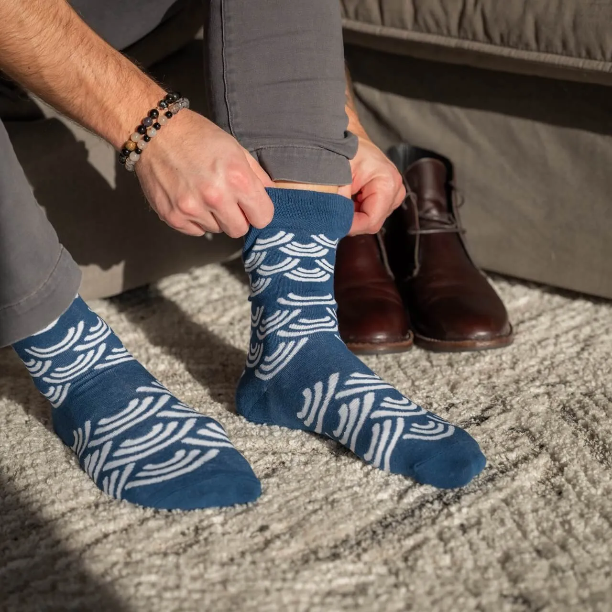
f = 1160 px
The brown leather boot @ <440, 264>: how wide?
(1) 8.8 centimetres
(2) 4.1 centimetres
(1) 8.8 centimetres
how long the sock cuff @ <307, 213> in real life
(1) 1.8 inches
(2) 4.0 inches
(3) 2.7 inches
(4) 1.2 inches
(2) 4.0 inches
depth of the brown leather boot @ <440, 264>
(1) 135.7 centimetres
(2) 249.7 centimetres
(1) 135.7 centimetres
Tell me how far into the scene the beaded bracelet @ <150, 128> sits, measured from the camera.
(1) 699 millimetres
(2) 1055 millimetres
(2) 1055 millimetres
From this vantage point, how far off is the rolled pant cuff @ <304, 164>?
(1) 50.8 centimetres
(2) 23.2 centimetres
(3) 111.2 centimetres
(3) 111.2 centimetres
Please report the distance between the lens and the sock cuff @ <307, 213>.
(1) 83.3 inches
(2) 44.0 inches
(2) 44.0 inches
